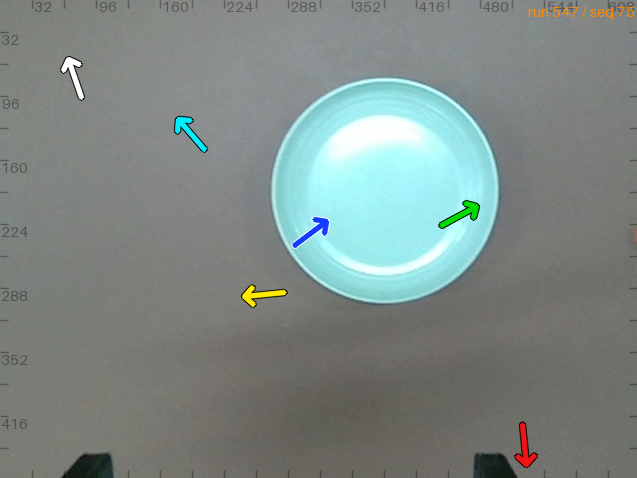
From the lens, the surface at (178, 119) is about 55.8 cm away.
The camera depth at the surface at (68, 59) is 55.8 cm.
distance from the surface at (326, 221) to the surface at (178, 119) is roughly 16.4 cm
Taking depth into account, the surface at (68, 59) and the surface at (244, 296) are 27.0 cm apart.
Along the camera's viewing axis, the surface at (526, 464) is 57.1 cm out.
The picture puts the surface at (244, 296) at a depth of 57.1 cm.
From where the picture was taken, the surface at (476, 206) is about 53.6 cm away.
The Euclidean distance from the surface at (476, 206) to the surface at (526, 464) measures 25.2 cm.
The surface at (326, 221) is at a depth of 55.3 cm.
